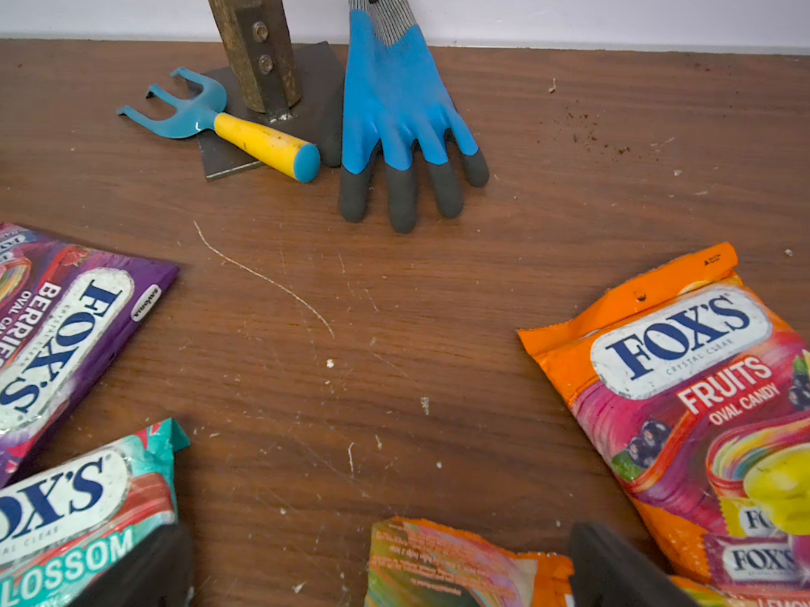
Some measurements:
Q: sideways move needed to align with the face-down orange bag at (444,599)?
A: 3.1 cm right
Q: Distance of the face-down orange bag at (444,599) from the lens?
A: 16.1 cm
Q: in the cam frame, jaws up or down toward the face-down orange bag at (444,599)
A: down
